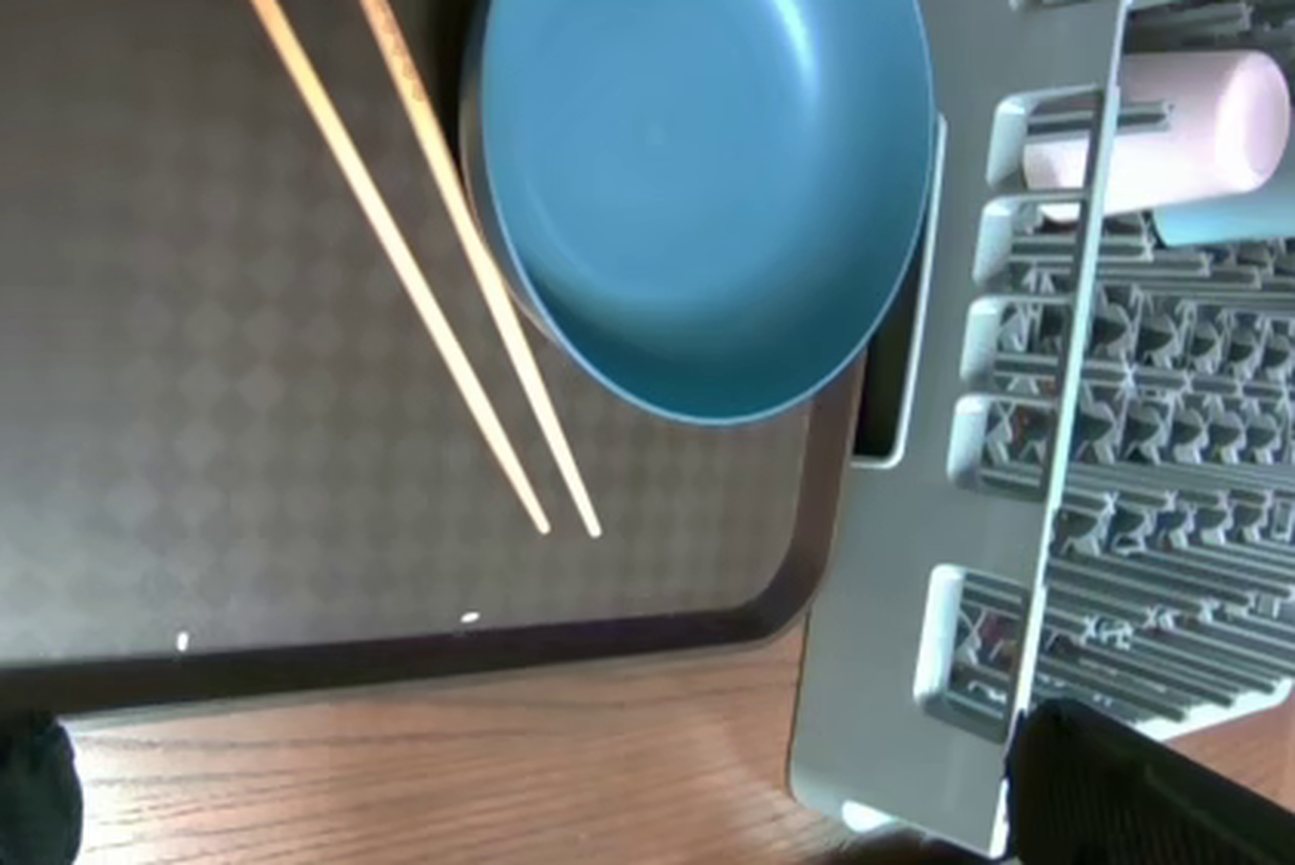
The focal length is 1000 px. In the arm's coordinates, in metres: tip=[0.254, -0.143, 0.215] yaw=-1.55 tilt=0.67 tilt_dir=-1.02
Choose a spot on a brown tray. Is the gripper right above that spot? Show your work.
Brown tray: pixel (38, 450)
Spot straight below the gripper: (78, 432)
Offset right in the image ~ -0.010 m
Offset up in the image ~ -0.004 m
Image right, in the arm's axes = (cos(yaw), sin(yaw)) = (cos(-1.55), sin(-1.55)) = (0.021, -1.000)
Image up, in the arm's axes = (-sin(yaw), cos(yaw)) = (1.000, 0.021)
Move = offset right * image right + offset up * image up = -0.010 * (0.021, -1.000) + (-0.004) * (1.000, 0.021) = (-0.004, 0.010) m
Target = tip + move = (0.254, -0.143) + (-0.004, 0.010) = (0.250, -0.133) m
Length of the move = sqrt((-0.004)**2 + 0.010**2) = 0.011 m
Lined up (within 0.02 m)? 0.011 < 0.02, so yes
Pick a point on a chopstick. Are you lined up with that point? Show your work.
Chopstick: pixel (441, 327)
Spot straight below the gripper: (78, 432)
Offset right in the image ~ 0.115 m
Offset up in the image ~ 0.027 m
Image right, in the arm's axes = (cos(yaw), sin(yaw)) = (cos(-1.55), sin(-1.55)) = (0.021, -1.000)
Image up, in the arm's axes = (-sin(yaw), cos(yaw)) = (1.000, 0.021)
Move = offset right * image right + offset up * image up = 0.115 * (0.021, -1.000) + 0.027 * (1.000, 0.021) = (0.029, -0.114) m
Target = tip + move = (0.254, -0.143) + (0.029, -0.114) = (0.283, -0.257) m
Length of the move = sqrt(0.029**2 + (-0.114)**2) = 0.118 m
Lined up (within 0.02 m)? 0.118 >= 0.02, so no
